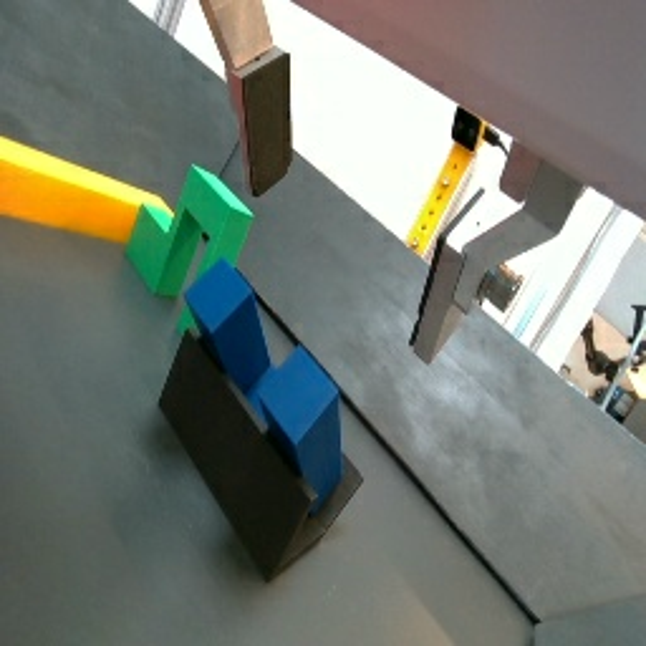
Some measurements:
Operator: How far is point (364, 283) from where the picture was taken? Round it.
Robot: 21 inches
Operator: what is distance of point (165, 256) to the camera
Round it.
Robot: 15 inches
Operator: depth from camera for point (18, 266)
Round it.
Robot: 11 inches
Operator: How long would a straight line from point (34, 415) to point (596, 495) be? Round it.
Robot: 19 inches
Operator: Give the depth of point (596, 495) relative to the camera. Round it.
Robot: 16 inches
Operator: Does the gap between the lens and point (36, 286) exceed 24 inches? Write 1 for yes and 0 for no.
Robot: 0
